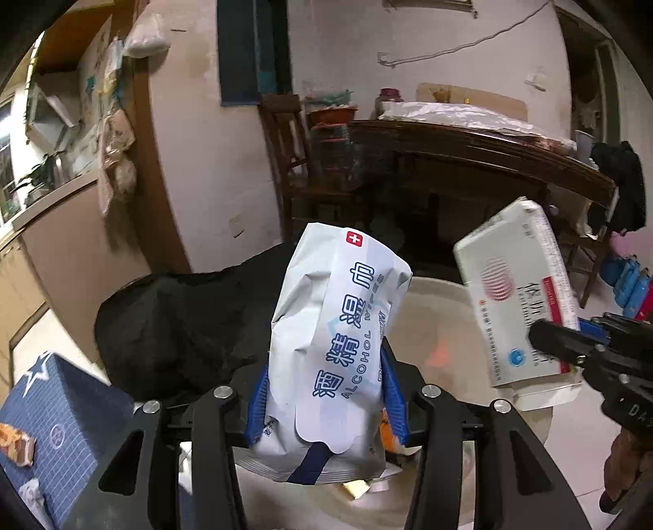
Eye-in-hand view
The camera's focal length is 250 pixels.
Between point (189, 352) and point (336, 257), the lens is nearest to point (336, 257).
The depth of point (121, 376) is 21 inches.
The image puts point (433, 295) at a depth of 10 inches.
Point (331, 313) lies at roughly 3 inches from the camera.
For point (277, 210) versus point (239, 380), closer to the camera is point (239, 380).
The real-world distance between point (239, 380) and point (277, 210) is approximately 54 inches.
